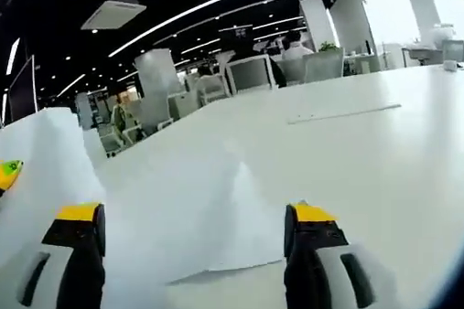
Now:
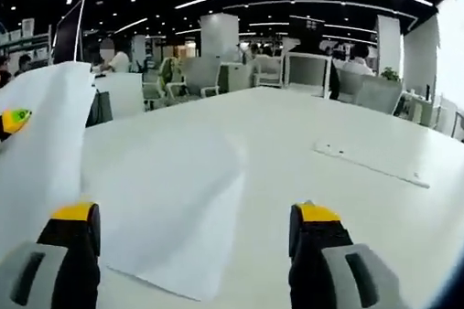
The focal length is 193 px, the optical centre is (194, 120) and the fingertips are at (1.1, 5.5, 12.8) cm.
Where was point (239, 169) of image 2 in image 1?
[237, 161]
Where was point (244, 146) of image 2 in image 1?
[230, 144]
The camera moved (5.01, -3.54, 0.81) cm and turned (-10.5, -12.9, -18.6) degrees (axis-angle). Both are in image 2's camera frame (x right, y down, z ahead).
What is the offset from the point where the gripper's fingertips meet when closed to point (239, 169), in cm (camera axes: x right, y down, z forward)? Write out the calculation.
In image 1: (237, 161)
Lens distortion: small
Without the rotation = (237, 161) rotated by (10.5, 12.9, 18.6) degrees = (272, 146)
Shift in x = 272 - 239 = 33 px
Pixels from centre = 272 - 194 = 78 px
Depth = (focal length * move right - pixels from centre * move ahead) / shift = (193 * 5.01 - 78 * 0.81) / 33 = (966.93 - 63.18) / 33 = 903.75 / 33 = 27.4 cm
Right of the camera ~ 6.6 cm
Down from the camera ~ 7.2 cm
Offset = (right, down, depth) - fingertips = (6.6, 7.2, 27.4) - (1.1, 5.5, 12.8) = (5.5, 1.7, 14.6) cm
Would closing now pinch that exact spot? no
